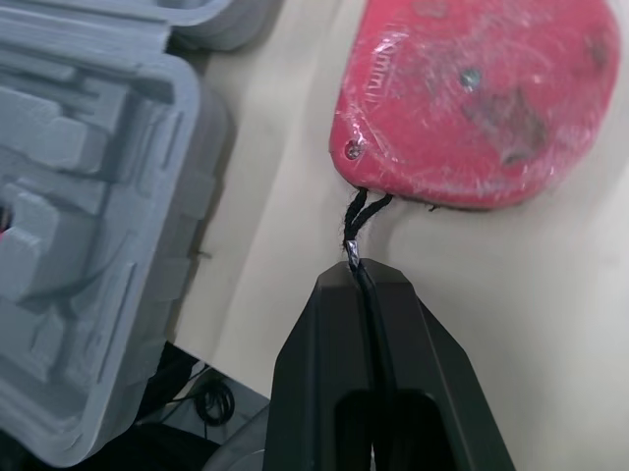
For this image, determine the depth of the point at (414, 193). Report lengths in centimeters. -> 8.8
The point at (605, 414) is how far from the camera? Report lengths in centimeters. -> 8.2
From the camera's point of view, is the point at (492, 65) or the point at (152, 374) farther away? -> point at (152, 374)
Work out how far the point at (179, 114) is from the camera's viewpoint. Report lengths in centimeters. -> 9.9
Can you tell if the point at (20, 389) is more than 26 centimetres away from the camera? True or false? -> false
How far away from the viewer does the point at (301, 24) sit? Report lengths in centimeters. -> 11.2
